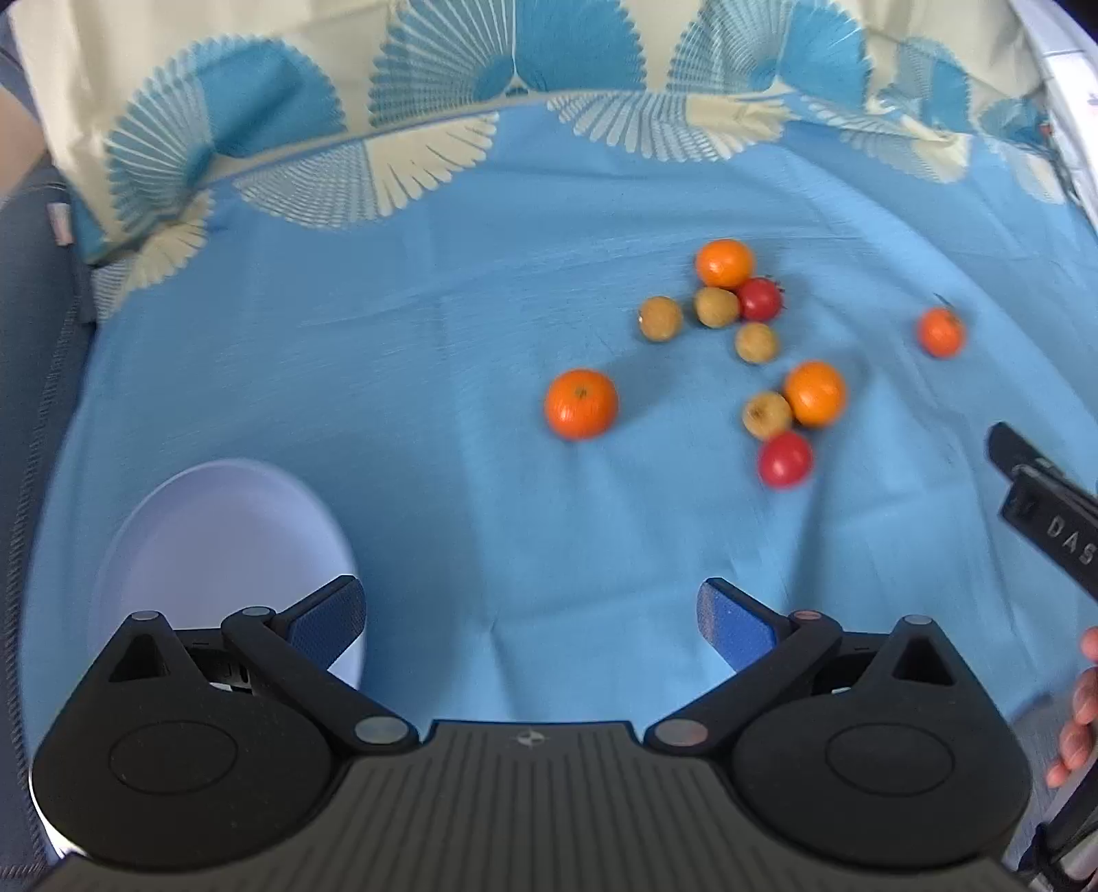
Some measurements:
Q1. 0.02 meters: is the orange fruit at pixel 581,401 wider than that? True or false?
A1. True.

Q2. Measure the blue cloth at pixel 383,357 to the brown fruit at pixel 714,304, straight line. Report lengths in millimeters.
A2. 207 millimeters.

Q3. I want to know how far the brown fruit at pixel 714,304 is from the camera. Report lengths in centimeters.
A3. 28.6 centimeters.

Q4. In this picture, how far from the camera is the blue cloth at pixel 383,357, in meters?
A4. 0.305 meters.

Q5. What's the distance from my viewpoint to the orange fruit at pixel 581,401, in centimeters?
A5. 25.5 centimeters.

